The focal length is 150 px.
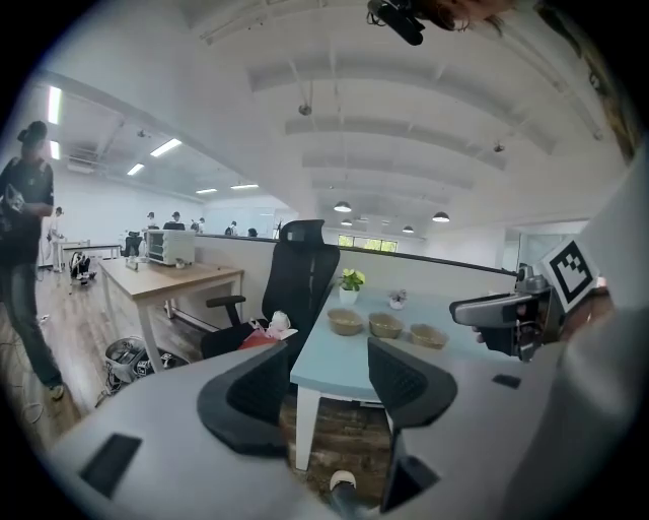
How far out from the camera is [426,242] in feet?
16.614

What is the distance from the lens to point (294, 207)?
4.588m

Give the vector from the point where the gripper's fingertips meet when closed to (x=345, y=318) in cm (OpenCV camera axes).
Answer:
(5.3, 12.5, 35.9)

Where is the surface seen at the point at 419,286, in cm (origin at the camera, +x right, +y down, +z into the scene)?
(63.4, 16.7, 94.1)

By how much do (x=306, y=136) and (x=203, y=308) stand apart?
3.993 metres

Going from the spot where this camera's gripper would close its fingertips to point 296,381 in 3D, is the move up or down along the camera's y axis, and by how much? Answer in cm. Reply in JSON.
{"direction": "down", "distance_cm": 18.1}

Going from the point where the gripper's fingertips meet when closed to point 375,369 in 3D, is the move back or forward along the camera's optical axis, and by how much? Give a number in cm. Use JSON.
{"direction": "back", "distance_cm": 3.3}

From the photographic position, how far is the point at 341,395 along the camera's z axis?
0.242 metres

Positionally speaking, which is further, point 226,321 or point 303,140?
point 303,140

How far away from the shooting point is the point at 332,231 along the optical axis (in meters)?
6.207

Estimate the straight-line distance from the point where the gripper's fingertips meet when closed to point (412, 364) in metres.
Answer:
0.065

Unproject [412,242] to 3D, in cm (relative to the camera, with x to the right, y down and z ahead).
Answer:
(330.7, -77.8, 540.4)

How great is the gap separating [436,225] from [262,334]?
607.1 centimetres

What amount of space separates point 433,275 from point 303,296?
87.0 cm

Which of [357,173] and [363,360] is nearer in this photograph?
[363,360]

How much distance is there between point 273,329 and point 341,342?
0.553 meters

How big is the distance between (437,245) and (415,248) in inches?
34.96

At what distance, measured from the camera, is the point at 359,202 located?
5.340 meters

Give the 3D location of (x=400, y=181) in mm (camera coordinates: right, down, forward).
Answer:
(2171, -2392, 3935)

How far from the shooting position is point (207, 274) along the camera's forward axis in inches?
32.29

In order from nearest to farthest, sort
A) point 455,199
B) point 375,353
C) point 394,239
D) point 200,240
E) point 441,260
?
1. point 375,353
2. point 441,260
3. point 200,240
4. point 455,199
5. point 394,239

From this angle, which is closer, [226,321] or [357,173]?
[226,321]

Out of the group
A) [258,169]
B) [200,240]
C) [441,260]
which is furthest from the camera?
[258,169]

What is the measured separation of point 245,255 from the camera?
110.1cm

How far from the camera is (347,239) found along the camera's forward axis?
6.109m

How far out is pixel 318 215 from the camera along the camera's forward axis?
20.039 feet

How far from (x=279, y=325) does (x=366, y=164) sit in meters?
4.392
